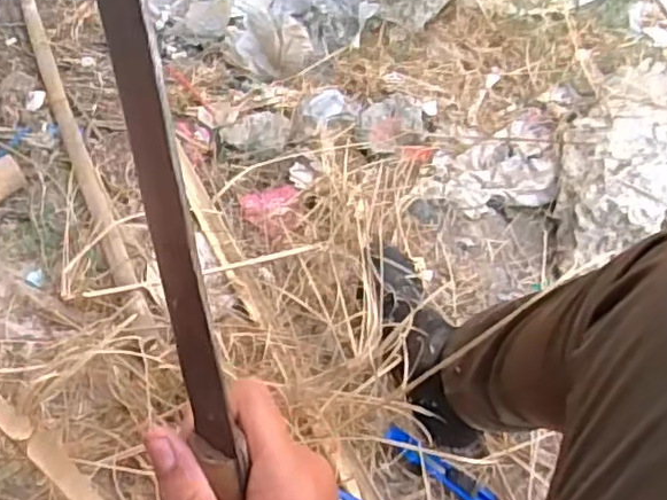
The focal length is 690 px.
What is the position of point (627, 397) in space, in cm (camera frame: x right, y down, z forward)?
(15.2, 7.6, 39.1)

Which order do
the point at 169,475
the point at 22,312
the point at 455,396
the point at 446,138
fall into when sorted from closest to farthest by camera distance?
the point at 169,475, the point at 455,396, the point at 22,312, the point at 446,138

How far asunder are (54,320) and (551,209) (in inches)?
26.11

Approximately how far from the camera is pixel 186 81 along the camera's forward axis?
3.333 ft

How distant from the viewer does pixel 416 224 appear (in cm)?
94.4

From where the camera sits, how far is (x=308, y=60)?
3.365 ft

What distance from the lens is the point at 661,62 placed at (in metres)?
1.126

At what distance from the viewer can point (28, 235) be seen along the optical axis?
84.8 centimetres

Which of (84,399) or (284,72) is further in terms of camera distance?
(284,72)

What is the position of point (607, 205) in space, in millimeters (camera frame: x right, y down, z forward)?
(318, -55, 852)

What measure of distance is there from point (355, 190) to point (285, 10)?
335 mm

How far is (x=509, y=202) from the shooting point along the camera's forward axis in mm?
960

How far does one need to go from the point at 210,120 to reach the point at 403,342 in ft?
1.483

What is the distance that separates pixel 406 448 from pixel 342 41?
61.8 centimetres

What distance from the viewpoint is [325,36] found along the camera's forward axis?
1.047 m

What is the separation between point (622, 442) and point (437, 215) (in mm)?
584

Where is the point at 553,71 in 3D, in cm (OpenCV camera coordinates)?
(33.4, -27.7, 108.8)

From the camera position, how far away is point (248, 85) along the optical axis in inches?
40.56

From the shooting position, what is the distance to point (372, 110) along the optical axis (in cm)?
99.0

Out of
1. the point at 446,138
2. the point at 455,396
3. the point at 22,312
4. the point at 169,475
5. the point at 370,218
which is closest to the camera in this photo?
the point at 169,475

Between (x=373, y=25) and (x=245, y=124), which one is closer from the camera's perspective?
(x=245, y=124)

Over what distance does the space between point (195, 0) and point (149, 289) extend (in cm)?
52.5

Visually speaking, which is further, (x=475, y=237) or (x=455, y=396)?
(x=475, y=237)
